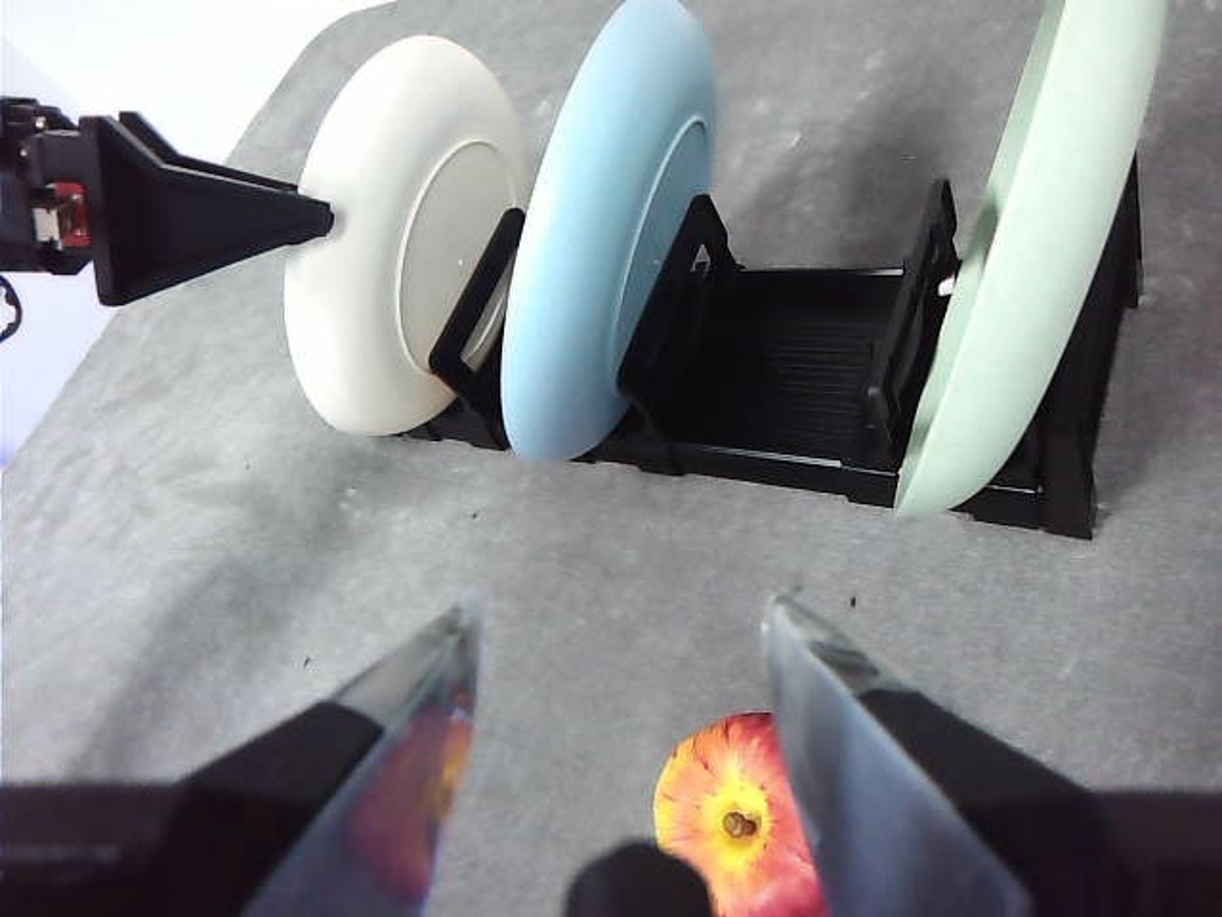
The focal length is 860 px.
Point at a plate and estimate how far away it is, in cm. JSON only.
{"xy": [417, 163], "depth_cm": 38.1}
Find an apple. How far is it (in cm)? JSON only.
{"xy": [728, 816], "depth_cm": 26.8}
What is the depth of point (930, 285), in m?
0.362
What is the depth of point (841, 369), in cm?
40.1
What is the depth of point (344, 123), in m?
0.359
